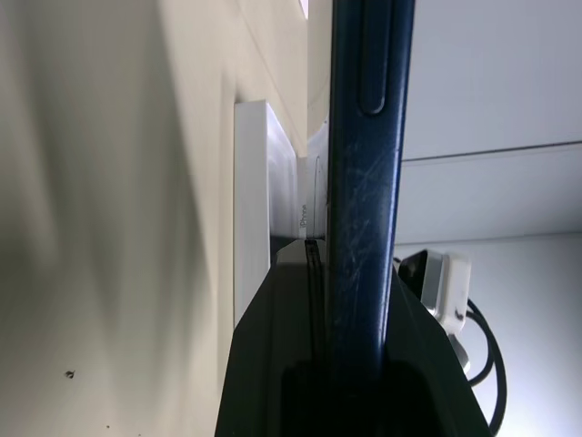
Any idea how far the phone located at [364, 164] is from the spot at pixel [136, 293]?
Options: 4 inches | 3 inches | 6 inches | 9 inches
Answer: 4 inches
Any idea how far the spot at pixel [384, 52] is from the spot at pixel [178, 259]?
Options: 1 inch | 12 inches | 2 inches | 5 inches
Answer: 5 inches
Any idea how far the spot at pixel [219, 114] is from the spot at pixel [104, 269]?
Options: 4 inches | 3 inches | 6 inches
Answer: 6 inches
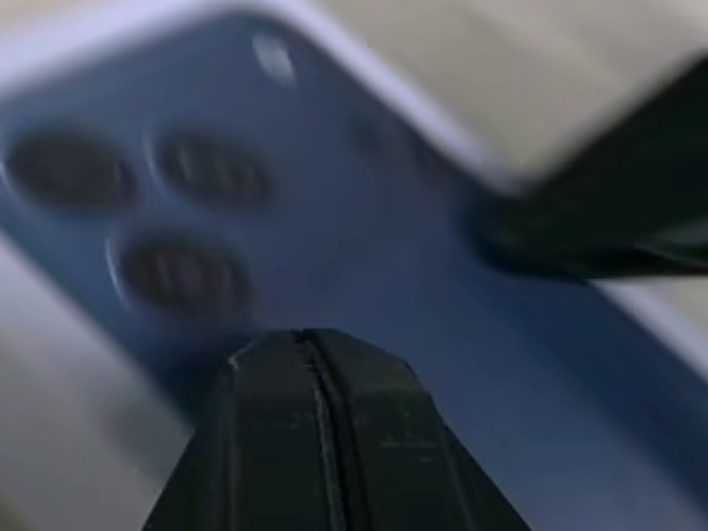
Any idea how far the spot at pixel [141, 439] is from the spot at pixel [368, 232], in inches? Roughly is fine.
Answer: 2 inches
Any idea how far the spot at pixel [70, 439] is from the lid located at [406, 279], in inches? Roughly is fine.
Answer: 2 inches
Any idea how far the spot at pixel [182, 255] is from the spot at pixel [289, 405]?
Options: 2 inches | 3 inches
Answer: 2 inches
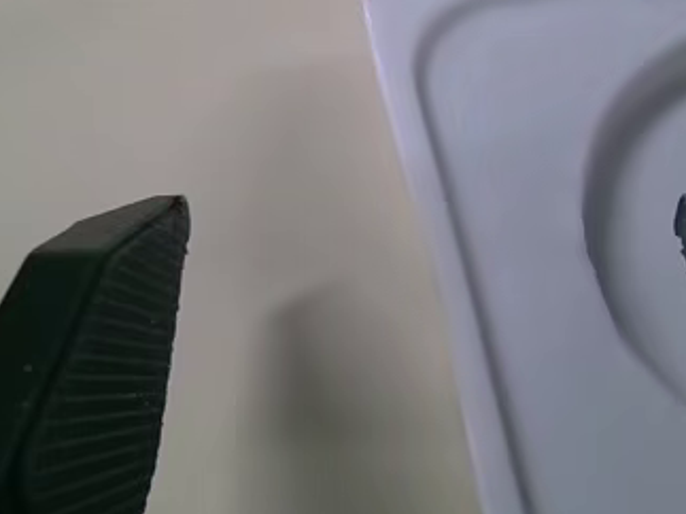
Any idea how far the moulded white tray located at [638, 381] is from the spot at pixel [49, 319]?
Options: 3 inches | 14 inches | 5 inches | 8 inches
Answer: 3 inches
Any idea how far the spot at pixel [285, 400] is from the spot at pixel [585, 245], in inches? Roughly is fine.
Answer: 2 inches
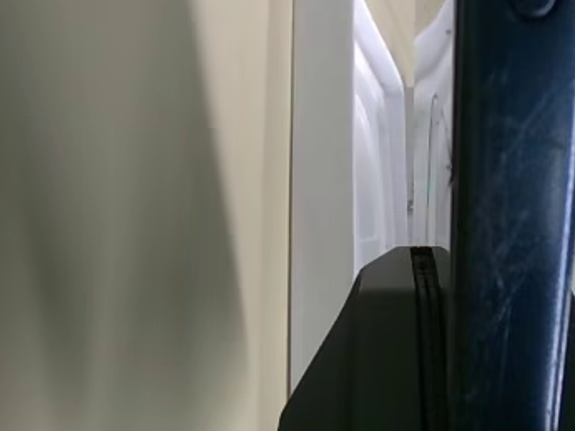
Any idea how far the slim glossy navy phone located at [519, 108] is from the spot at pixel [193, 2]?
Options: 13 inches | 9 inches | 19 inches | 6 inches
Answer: 6 inches
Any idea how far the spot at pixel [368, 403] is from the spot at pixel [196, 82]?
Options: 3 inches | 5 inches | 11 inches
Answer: 5 inches
